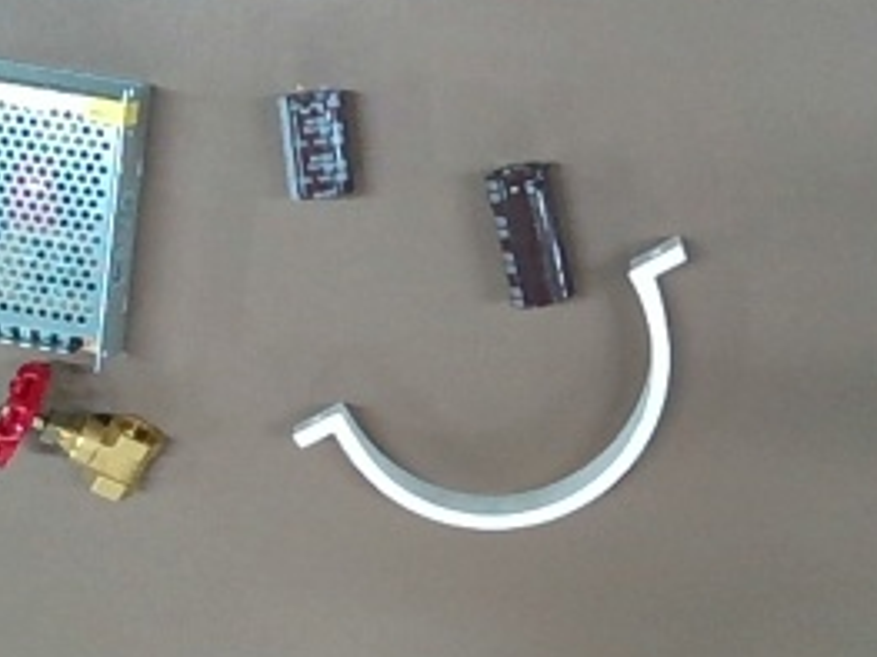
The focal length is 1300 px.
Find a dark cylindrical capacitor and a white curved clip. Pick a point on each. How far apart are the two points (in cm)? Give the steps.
Dark cylindrical capacitor: at (521, 188), depth ≈ 57.1 cm
White curved clip: at (485, 511), depth ≈ 60.8 cm
Offset across the image ≈ 15.0 cm
Depth offset = 60.8 − 57.1 = 3.7 cm
Straight-line distance = √(offset across the image² + depth offset²) = √(15.0² + 3.7²) = 15.4 cm
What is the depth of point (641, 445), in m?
0.59
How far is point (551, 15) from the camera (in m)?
0.58
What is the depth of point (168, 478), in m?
0.63
